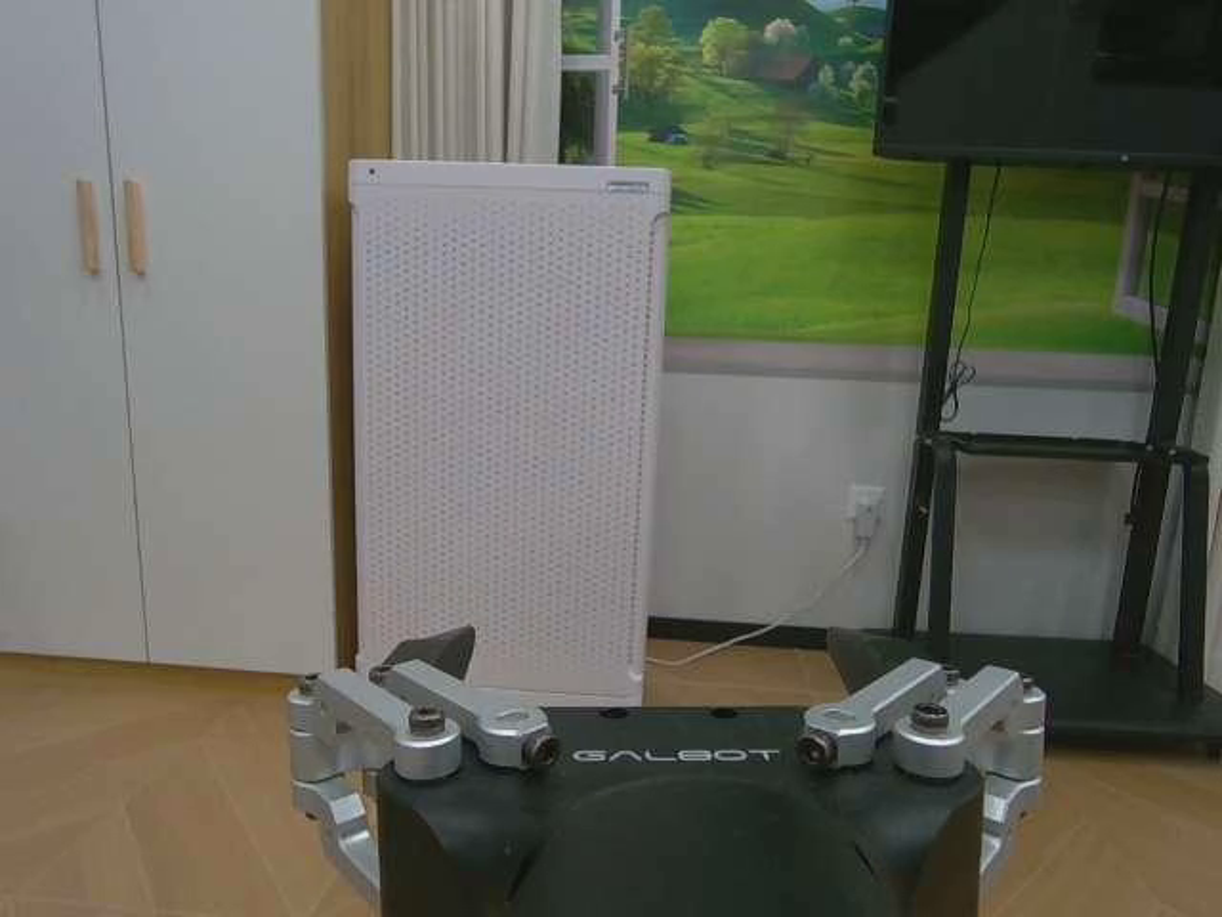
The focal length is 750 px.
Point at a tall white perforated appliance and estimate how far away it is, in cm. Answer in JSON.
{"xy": [506, 419], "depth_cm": 135.3}
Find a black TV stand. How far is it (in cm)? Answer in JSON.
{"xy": [1142, 551], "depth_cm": 170.8}
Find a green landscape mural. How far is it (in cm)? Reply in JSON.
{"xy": [802, 213], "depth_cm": 174.5}
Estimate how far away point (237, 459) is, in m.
1.431
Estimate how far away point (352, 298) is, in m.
1.434
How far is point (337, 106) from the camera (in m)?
1.370
